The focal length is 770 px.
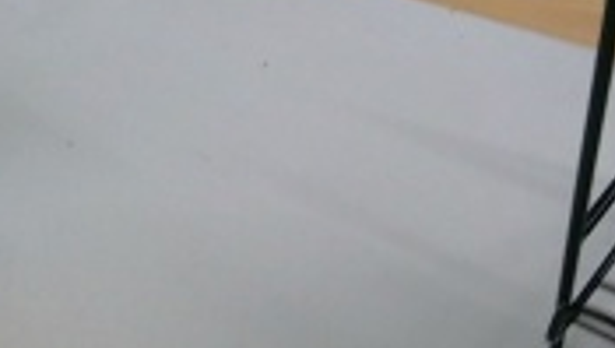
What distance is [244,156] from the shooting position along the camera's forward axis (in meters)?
0.367

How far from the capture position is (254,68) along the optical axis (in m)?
0.424

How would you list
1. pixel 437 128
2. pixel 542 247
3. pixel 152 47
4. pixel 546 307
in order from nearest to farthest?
pixel 546 307
pixel 542 247
pixel 437 128
pixel 152 47

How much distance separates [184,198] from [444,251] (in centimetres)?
12.0

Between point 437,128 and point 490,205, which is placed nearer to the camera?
point 490,205

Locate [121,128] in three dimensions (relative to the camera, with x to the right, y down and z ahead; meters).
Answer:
(-0.097, -0.024, 0.395)

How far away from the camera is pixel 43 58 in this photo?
18.04 inches

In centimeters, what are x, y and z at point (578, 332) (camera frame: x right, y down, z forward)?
(9.5, 5.6, 27.3)

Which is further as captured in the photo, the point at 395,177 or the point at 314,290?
the point at 395,177

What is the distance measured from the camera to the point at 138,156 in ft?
1.231

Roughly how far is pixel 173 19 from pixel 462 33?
0.578 ft

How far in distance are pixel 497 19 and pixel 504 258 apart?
213mm

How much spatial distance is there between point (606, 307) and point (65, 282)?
0.213m

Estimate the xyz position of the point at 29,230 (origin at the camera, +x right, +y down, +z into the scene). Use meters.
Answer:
(-0.127, 0.026, 0.342)

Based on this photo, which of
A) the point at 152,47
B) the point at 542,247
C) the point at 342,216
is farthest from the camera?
the point at 152,47

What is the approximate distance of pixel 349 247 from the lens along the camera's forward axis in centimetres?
31.5

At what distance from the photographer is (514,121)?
0.368 m

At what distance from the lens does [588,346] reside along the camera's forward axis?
0.882 feet

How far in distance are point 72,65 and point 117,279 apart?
18.5cm

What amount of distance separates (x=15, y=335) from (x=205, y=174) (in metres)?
0.114

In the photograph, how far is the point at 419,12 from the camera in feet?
1.481

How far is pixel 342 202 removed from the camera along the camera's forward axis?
0.336 meters

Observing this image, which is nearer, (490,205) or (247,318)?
(247,318)
